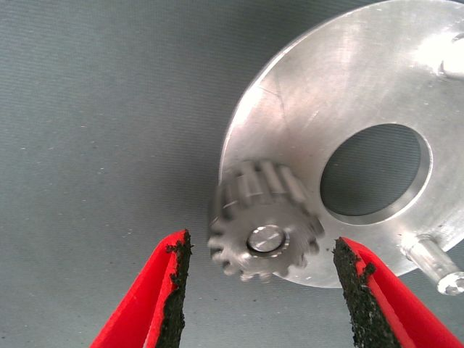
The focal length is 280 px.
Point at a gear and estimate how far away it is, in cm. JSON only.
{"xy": [263, 226], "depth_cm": 9.3}
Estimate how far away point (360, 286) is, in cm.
7.4
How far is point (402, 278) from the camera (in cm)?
16.4
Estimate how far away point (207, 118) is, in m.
0.11
